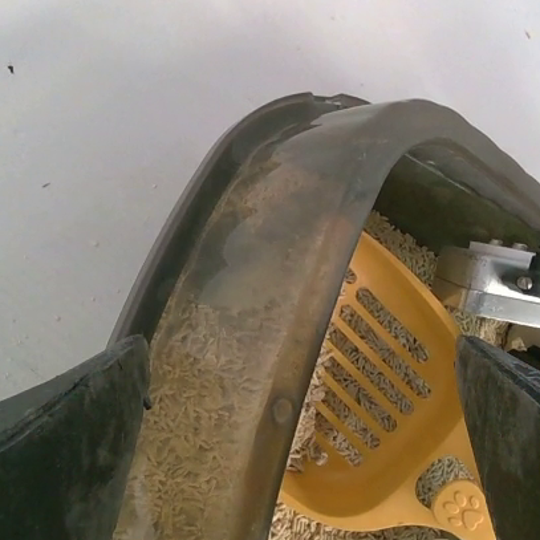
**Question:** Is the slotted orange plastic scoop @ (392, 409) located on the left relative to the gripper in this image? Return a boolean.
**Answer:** false

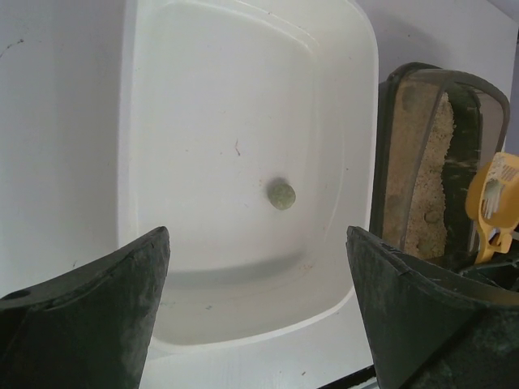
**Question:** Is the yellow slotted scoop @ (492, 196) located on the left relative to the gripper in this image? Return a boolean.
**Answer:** false

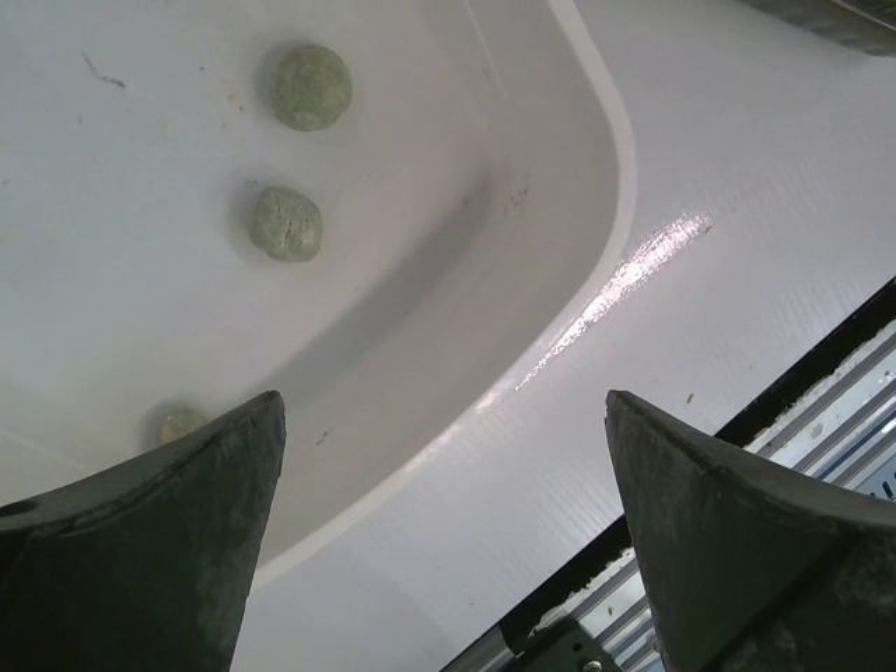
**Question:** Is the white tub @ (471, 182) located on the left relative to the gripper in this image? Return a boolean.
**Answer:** false

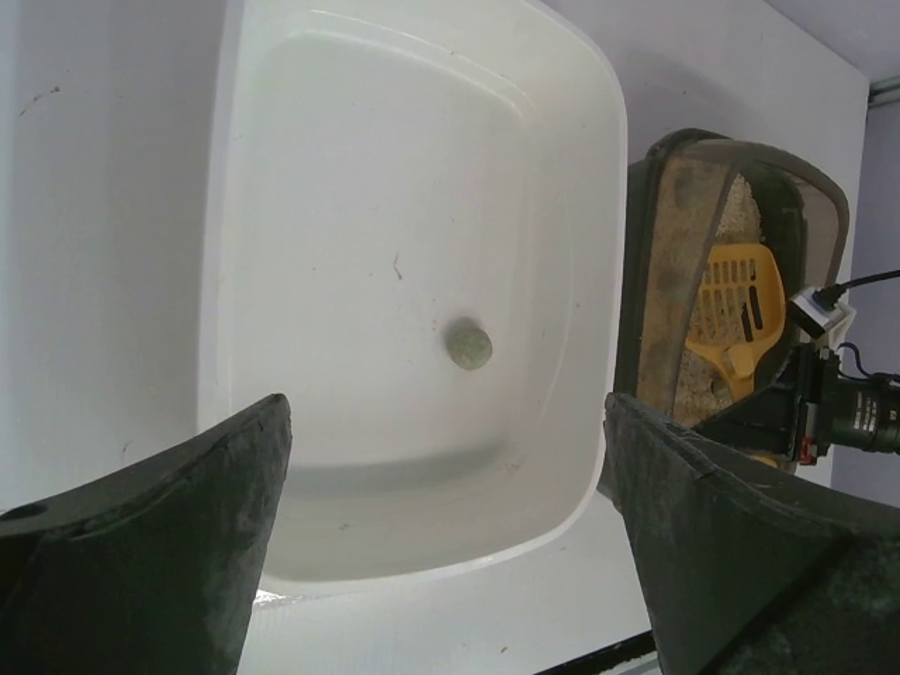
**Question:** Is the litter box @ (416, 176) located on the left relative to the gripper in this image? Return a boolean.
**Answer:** true

